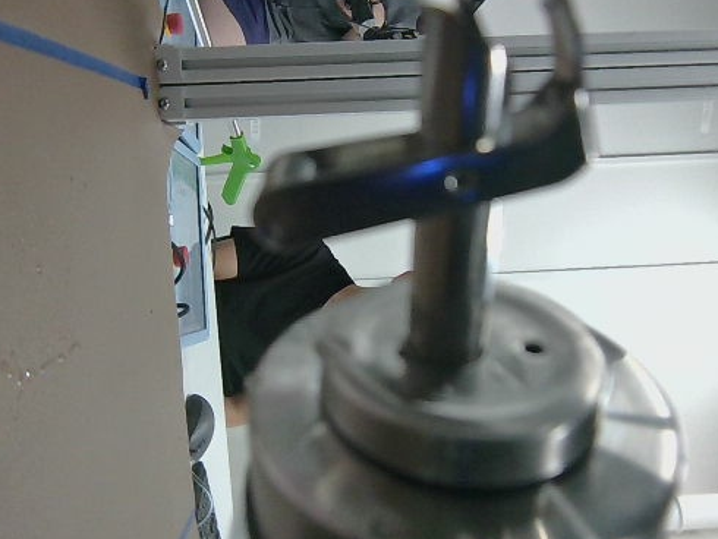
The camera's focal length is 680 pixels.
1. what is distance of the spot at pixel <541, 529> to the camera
0.120 meters
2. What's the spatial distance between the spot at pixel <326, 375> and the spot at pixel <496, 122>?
0.062 meters
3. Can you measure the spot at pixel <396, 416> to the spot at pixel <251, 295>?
1.493 meters
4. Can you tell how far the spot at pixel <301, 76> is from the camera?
0.577 meters
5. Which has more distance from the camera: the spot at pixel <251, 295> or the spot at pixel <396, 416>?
the spot at pixel <251, 295>
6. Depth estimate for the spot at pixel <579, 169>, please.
0.138 meters
